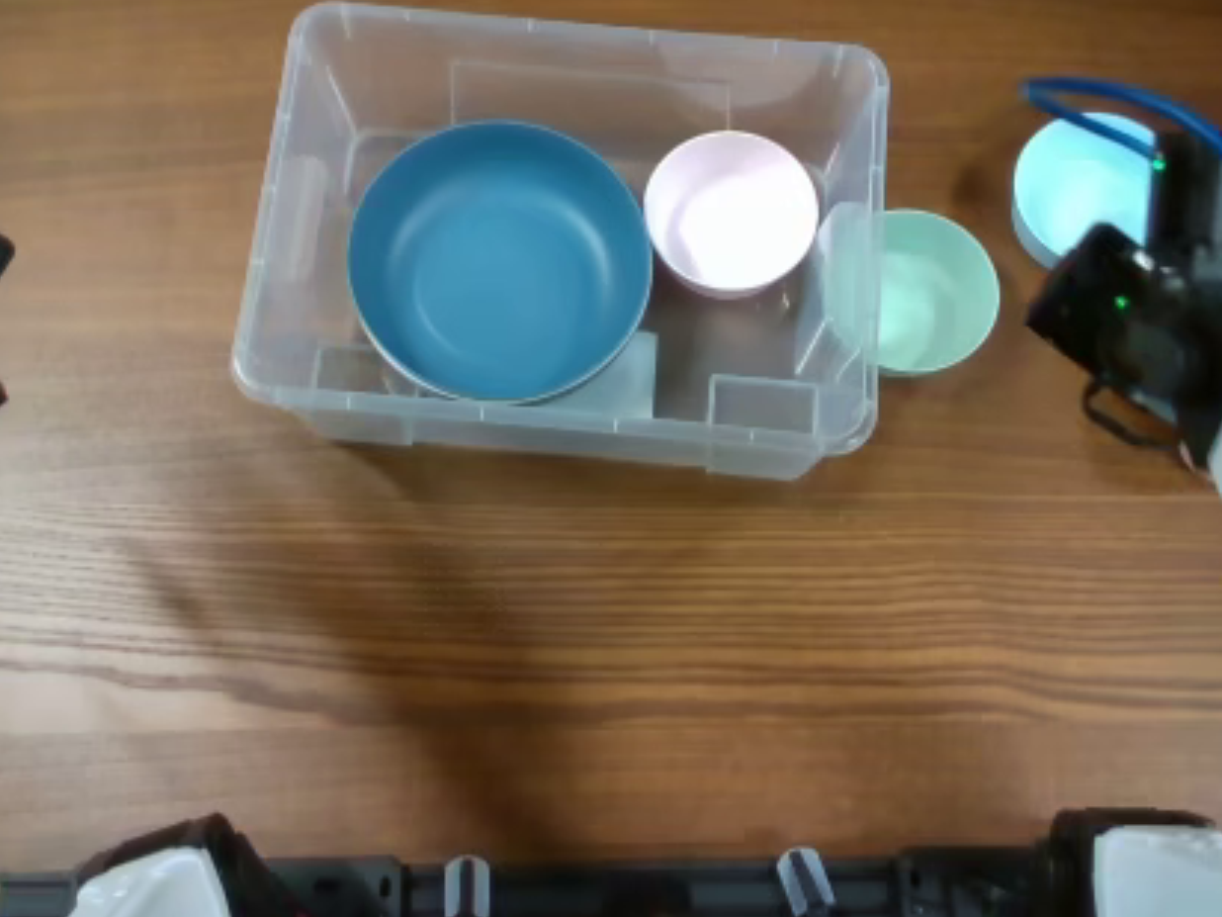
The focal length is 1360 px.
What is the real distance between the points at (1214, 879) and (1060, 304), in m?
0.300
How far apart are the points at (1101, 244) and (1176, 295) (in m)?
0.091
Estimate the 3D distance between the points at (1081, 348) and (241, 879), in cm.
52.2
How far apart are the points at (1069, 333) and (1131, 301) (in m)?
0.057
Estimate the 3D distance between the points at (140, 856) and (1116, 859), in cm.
47.9
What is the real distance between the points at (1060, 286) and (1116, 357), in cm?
5.7
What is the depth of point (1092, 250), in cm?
72.1
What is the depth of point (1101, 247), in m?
0.721
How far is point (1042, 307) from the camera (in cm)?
72.7
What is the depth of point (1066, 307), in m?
0.727
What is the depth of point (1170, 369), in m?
0.569
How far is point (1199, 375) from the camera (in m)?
0.558
